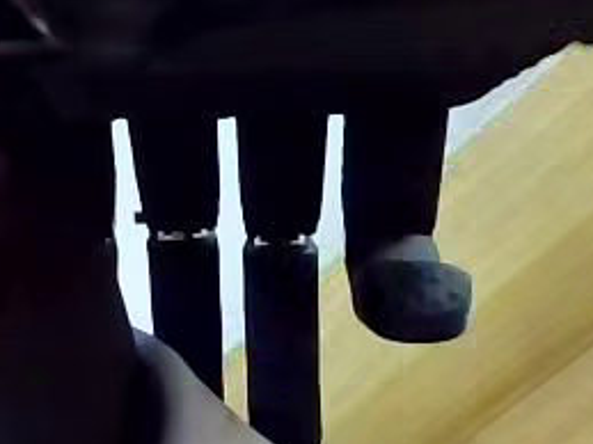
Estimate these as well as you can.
Give the depth of the spot at [388, 266] relative to the camera. In cm, please. Roughly is fine. Just the number.
Answer: 12
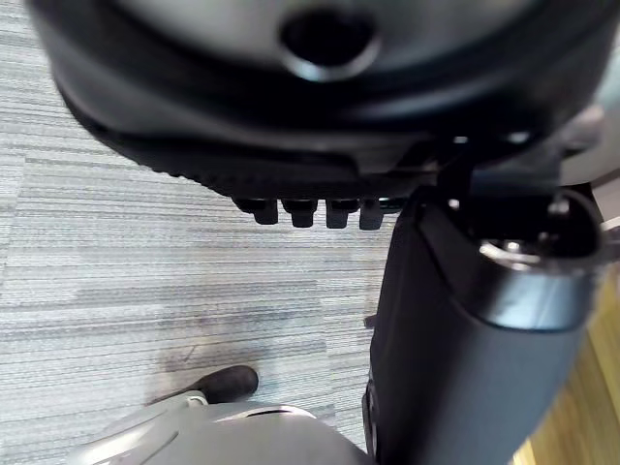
Give the depth of the spot at [328, 194] relative to the camera. In cm, please. Roughly is fine. Just the number.
Answer: 8
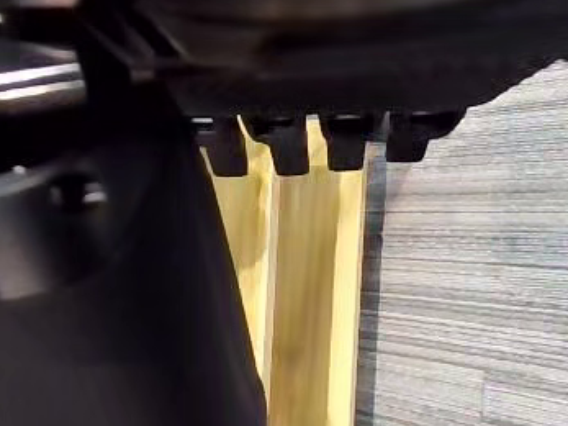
Give the depth of the spot at [400, 222] relative to the camera. In cm, please. Roughly is fine. Just the number.
Answer: 64
